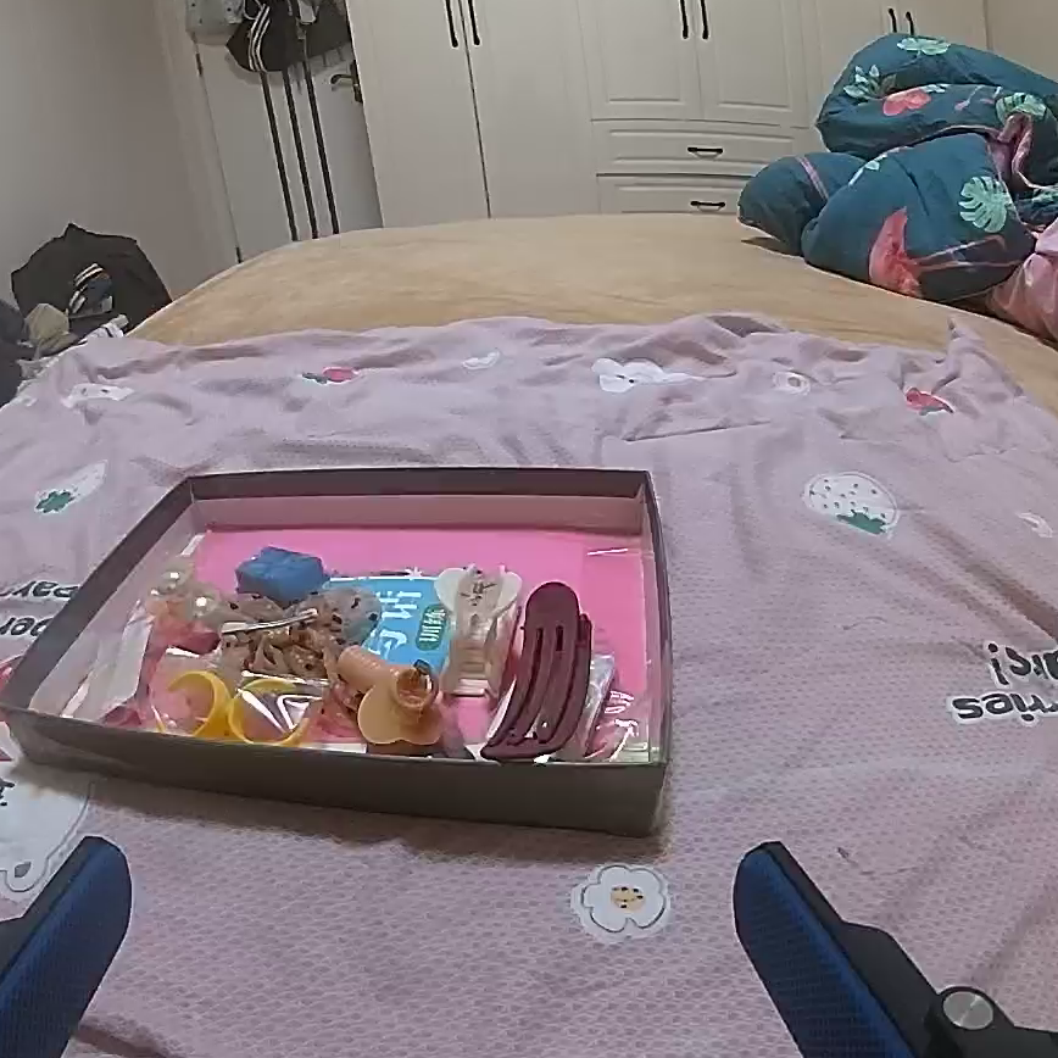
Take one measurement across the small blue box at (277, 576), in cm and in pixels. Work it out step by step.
Physical size ≈ 5.0 cm
Endpoints: (237, 566), (324, 589)
Size in the image = √((324 - 237)² + (589 - 566)²) = 90 px
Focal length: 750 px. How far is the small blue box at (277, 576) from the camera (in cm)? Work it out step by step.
Distance = focal length · physical size / size in the image = 750 · 5.0 / 90 = 41.7 cm
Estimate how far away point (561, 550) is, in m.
0.43
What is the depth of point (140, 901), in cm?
26.7
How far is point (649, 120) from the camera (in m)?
2.05
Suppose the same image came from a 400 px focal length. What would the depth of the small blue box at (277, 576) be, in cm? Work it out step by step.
Distance = focal length · physical size / size in the image = 400 · 5.0 / 90 = 22.2 cm
